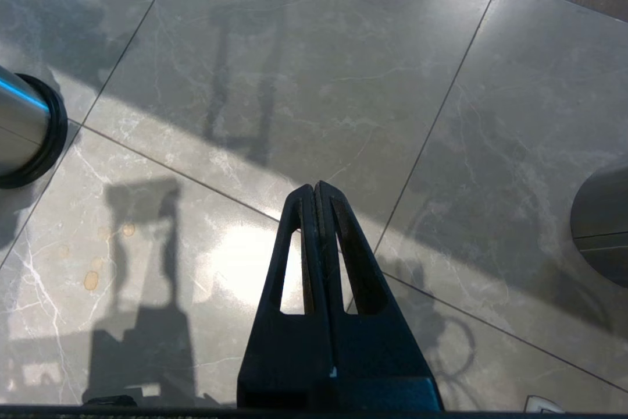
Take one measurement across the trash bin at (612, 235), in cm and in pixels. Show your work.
Real span ≈ 18.7 cm
Edge pixels: (612, 164), (612, 280)
Span in pixels = 280 − 164 = 116 px
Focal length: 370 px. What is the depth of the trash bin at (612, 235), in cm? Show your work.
Distance from the camera = focal length × real span / span in pixels = 370 × 18.7 / 116 = 59.6 cm
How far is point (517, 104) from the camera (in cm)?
64.5
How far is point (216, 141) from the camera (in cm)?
67.7
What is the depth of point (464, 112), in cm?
64.9
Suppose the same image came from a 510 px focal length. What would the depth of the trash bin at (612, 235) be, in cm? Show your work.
Distance from the camera = focal length × real span / span in pixels = 510 × 18.7 / 116 = 82.2 cm
